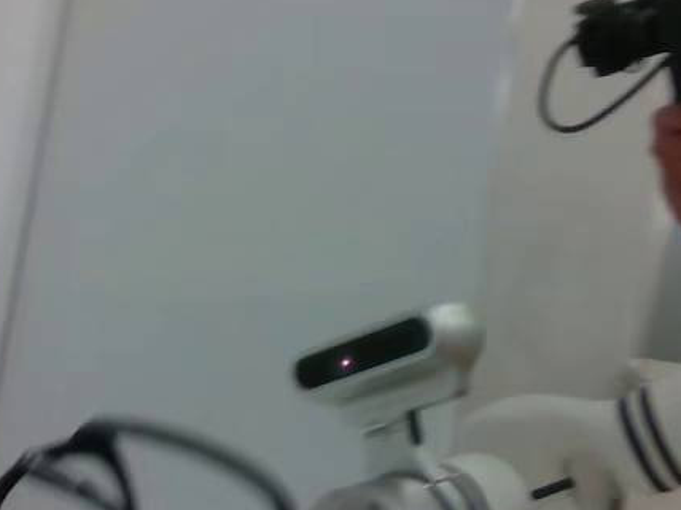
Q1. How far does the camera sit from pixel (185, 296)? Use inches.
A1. Approximately 32.1in.

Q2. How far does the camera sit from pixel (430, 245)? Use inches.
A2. Approximately 31.4in.

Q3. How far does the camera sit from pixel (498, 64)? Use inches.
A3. Approximately 31.6in.

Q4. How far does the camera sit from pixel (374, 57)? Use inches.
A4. Approximately 32.0in.

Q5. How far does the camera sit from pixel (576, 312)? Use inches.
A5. Approximately 77.7in.

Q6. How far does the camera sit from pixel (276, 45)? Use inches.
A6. Approximately 32.4in.

